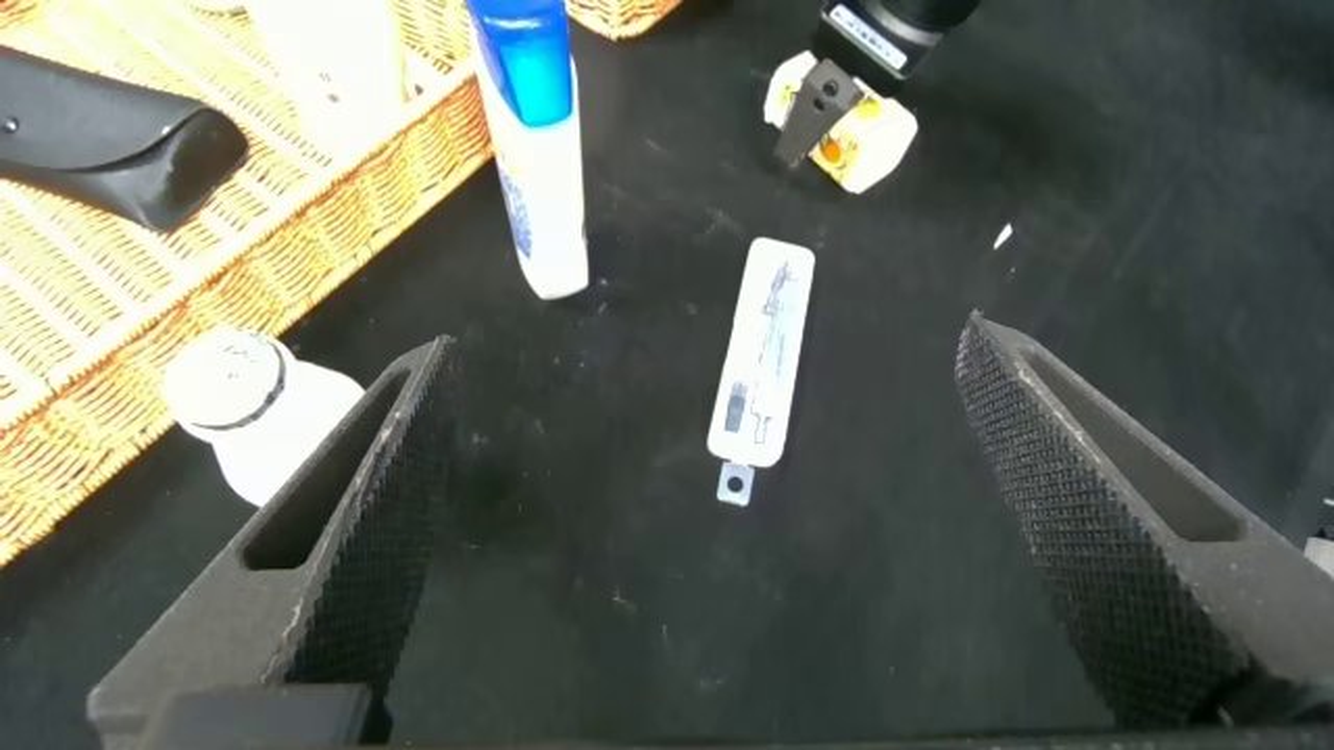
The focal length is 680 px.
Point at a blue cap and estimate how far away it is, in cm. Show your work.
Position in the image: (534, 90)
Endpoints: (489, 64), (568, 58)
Apparent span = sqrt((568 - 489)^2 + (64 - 58)^2) = 79 px
True span: about 2.7 cm
Depth = focal length * true span / apparent span = 680 * 2.7 / 79 = 23.2 cm
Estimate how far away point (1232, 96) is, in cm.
45.5
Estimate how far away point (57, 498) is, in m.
0.295
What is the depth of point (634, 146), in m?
0.407
